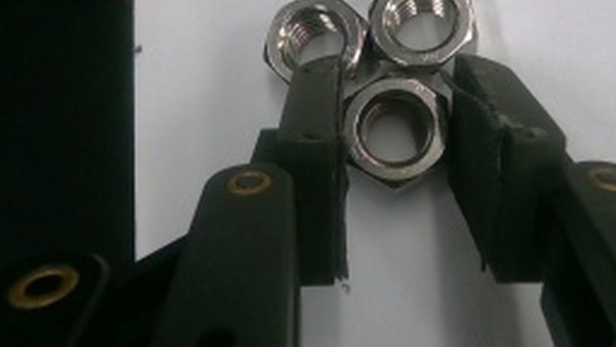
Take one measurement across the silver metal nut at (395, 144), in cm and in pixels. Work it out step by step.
Actual size ≈ 1.8 cm
Opposite edges: (395, 78), (395, 186)
Size in pixels = 186 - 78 = 108 px
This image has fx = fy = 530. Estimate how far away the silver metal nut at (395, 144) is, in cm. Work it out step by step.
Depth = focal length * actual size / size in pixels = 530 * 1.8 / 108 = 8.8 cm
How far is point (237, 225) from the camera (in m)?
0.064
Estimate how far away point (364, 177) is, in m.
0.100
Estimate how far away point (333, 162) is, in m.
0.076
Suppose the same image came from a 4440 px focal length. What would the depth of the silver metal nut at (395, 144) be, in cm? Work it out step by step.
Depth = focal length * actual size / size in pixels = 4440 * 1.8 / 108 = 74.0 cm
